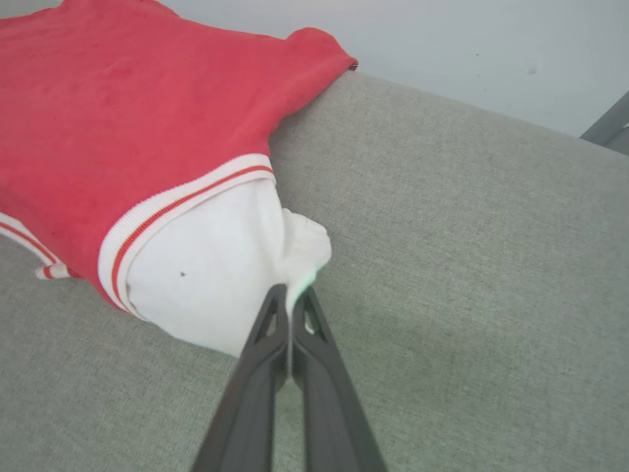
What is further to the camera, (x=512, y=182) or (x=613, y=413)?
(x=512, y=182)

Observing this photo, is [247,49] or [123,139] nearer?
[123,139]

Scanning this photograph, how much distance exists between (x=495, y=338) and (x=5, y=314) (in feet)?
1.013

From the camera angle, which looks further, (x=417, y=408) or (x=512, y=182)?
(x=512, y=182)

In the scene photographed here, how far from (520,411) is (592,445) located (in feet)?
0.144

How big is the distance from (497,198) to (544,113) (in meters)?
0.291

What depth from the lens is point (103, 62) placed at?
245mm

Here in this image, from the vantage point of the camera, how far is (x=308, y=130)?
260 mm

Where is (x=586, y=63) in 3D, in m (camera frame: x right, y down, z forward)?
(0.306, -0.194, 0.379)

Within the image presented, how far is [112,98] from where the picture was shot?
0.224 meters

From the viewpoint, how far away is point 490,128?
287mm

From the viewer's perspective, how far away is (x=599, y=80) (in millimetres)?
391

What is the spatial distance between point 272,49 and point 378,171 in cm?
13.8

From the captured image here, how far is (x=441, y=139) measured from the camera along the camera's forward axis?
0.272 meters

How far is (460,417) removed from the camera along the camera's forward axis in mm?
182

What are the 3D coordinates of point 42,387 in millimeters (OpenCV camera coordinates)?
(-164, 92, 175)

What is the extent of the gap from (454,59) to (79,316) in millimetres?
479

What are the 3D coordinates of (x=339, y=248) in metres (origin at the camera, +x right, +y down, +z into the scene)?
(0.016, 0.008, 0.214)

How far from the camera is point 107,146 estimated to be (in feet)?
0.639

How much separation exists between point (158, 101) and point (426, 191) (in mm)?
206

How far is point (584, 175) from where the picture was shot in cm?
27.6
